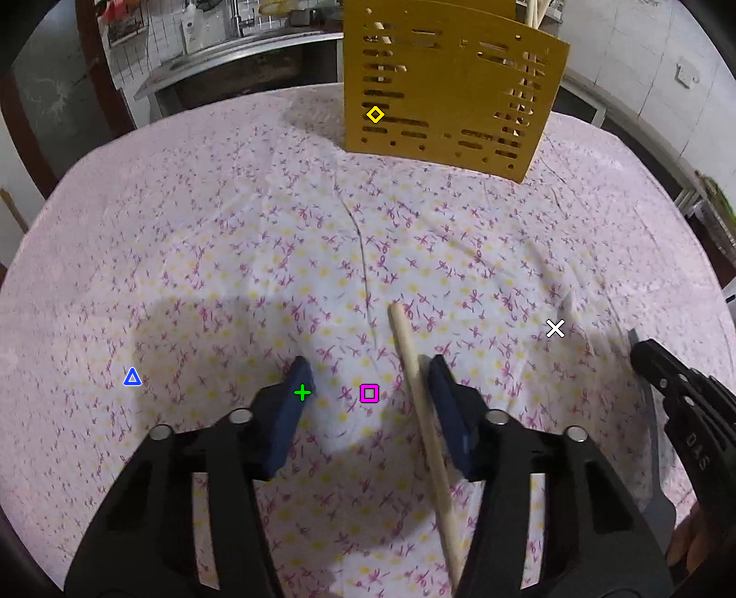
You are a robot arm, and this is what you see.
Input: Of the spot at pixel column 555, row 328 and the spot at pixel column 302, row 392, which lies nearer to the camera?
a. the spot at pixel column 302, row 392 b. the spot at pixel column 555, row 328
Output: a.
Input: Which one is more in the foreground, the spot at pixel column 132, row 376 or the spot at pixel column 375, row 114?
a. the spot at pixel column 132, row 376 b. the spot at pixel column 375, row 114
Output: a.
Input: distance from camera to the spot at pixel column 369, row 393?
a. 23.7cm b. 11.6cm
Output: b.
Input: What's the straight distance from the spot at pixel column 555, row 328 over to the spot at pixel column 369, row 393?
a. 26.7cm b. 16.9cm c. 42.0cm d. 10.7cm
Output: d.
